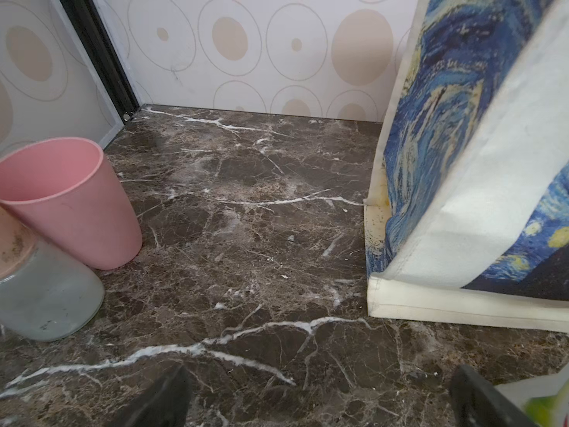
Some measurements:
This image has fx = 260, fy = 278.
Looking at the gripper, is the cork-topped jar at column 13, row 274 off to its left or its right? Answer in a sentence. The cork-topped jar at column 13, row 274 is positioned to the gripper's left.
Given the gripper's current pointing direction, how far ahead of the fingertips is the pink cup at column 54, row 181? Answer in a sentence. The fingertips would come level with the pink cup at column 54, row 181 after a forward move of 6.7 inches.
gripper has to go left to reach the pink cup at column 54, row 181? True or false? true
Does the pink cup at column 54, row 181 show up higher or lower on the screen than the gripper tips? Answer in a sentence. In the photo, the pink cup at column 54, row 181 appears higher than the gripper tips.
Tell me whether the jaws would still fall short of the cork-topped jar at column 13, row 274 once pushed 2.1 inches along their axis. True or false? true
